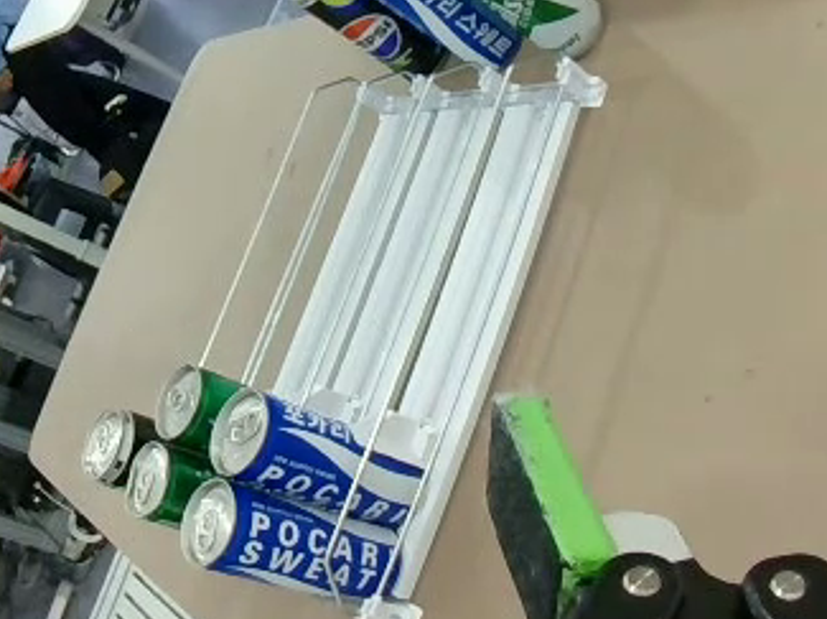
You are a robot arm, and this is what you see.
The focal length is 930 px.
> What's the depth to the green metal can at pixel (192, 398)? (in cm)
57 centimetres
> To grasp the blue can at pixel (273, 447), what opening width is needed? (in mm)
51 millimetres
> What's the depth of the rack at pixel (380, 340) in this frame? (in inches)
26 inches
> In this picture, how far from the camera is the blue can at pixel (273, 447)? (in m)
0.50 metres
